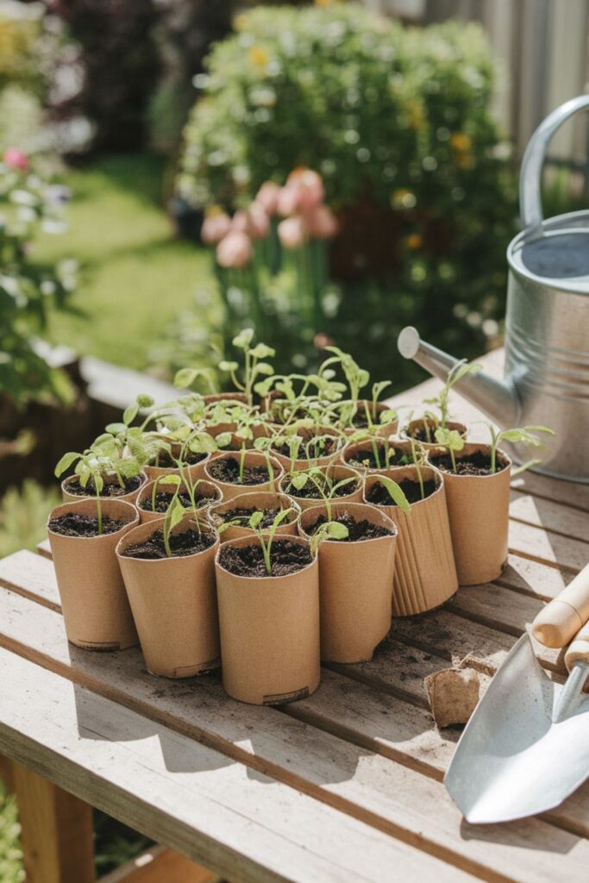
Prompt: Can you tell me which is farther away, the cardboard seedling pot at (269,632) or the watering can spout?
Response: The watering can spout.

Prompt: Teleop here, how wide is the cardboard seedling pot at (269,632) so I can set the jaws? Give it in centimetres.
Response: 5.8 centimeters.

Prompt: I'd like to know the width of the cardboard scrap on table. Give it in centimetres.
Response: 3.2 centimeters.

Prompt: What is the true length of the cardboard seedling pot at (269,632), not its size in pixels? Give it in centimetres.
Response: 10.0 centimeters.

